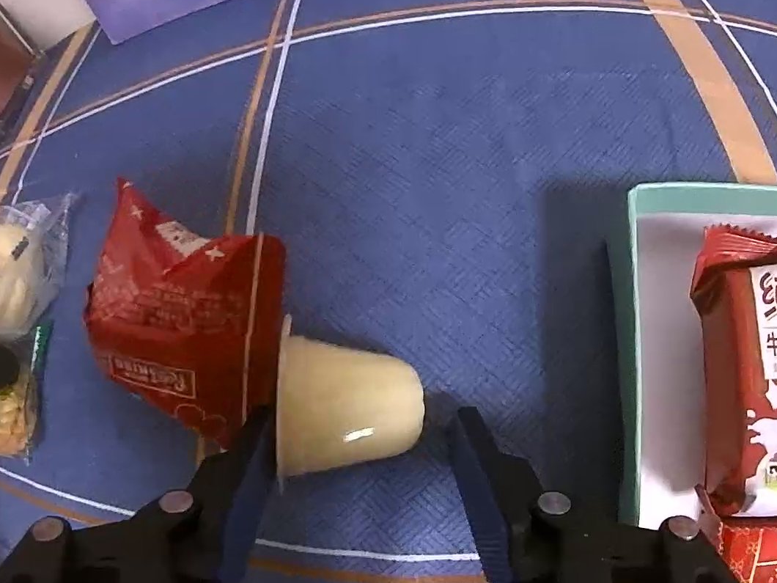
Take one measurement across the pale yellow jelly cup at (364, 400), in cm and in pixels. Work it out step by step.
True span ~ 3.8 cm
Opposite edges: (277, 400), (424, 400)
Span in the image = 424 - 277 = 147 px
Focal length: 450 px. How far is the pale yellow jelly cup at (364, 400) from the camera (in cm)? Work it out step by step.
Depth = focal length * true span / span in the image = 450 * 3.8 / 147 = 11.6 cm
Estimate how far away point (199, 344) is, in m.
0.117
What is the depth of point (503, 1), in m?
0.182
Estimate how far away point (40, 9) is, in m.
0.288
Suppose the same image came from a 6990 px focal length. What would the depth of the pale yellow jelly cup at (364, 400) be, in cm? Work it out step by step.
Depth = focal length * true span / span in the image = 6990 * 3.8 / 147 = 180.7 cm
